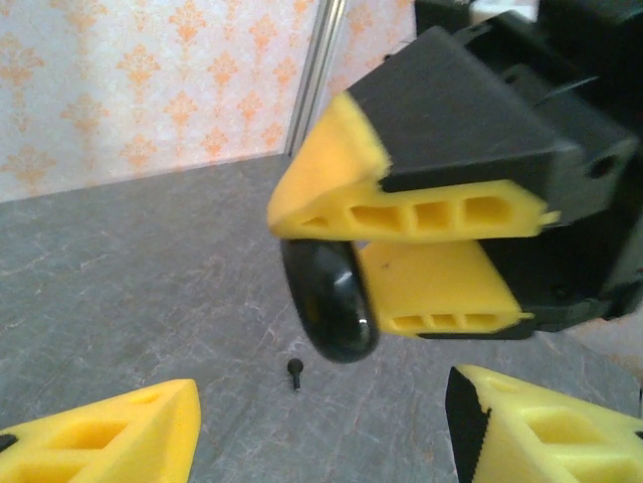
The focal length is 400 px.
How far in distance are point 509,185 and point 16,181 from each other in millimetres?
587

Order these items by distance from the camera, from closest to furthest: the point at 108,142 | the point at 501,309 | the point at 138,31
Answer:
the point at 501,309, the point at 138,31, the point at 108,142

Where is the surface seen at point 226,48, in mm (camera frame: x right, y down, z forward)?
(-141, -303, 617)

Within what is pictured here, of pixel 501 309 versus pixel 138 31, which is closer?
pixel 501 309

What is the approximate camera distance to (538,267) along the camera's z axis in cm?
12.6

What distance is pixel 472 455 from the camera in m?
0.077

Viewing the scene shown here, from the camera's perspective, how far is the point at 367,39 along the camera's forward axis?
27.49 inches

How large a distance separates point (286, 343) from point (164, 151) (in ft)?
1.285

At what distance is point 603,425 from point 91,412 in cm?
8.9

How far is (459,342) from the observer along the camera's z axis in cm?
49.6

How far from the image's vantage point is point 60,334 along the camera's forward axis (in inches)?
13.99

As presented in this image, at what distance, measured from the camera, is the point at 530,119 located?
0.077 meters

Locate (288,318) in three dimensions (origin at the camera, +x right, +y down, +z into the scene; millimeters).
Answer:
(-32, 86, 450)

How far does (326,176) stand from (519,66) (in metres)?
0.055

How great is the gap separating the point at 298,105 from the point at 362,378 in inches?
22.83

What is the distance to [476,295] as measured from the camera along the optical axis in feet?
0.416

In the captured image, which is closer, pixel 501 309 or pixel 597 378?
pixel 501 309

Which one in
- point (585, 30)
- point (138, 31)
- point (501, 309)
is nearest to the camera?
point (585, 30)

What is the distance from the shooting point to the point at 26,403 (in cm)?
30.1

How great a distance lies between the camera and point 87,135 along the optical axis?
0.527 metres

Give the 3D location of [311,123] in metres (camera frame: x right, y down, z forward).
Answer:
(-0.010, -0.246, 0.817)

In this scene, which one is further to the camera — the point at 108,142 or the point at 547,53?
the point at 108,142

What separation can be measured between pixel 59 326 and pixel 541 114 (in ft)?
1.346
